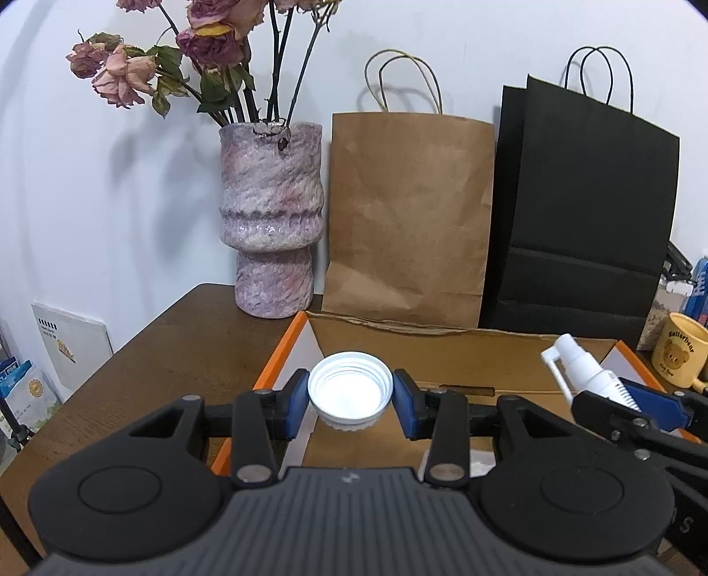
Depth comparison of point [588, 305] and point [363, 102]: the farther is point [363, 102].
The camera sees point [586, 395] at a depth of 129 mm.
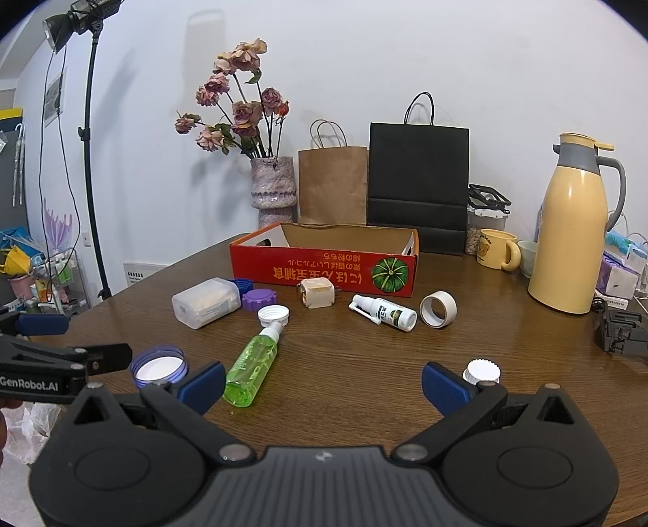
Depth comparison of point [163, 142] and point [430, 327]: the farther is point [163, 142].
The camera sees point [74, 292] at a depth of 1444 mm.
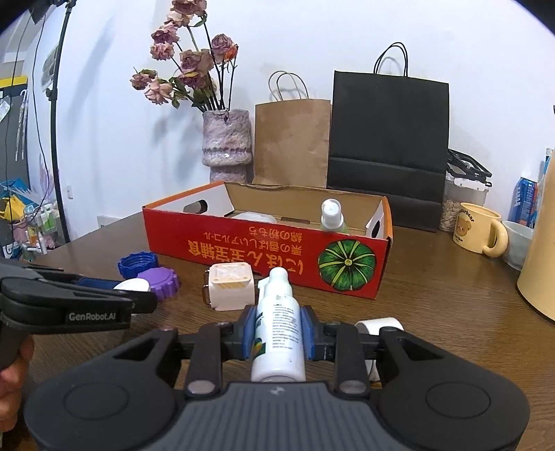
Depth comparison of point [327, 308] and point [313, 139]: the farther is point [313, 139].
The camera sees point [388, 343] at a depth of 78 mm.
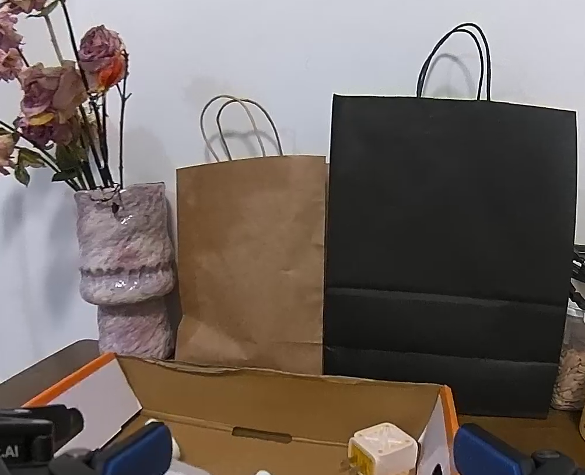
The camera sees point [538, 281] at a depth of 381 mm.
